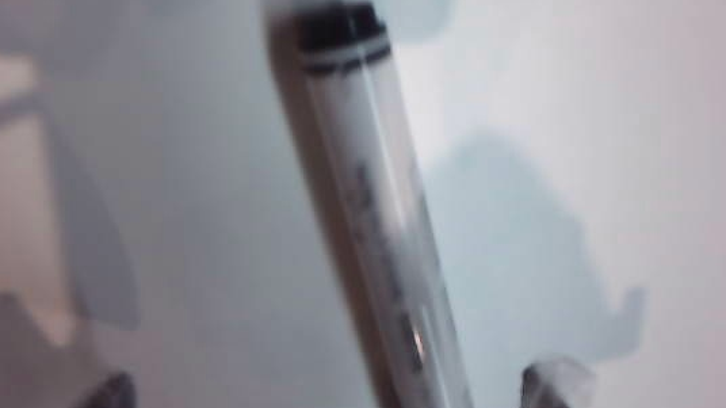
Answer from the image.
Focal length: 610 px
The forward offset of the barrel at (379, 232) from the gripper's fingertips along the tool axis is 2.6 cm.
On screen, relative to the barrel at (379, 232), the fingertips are lower.
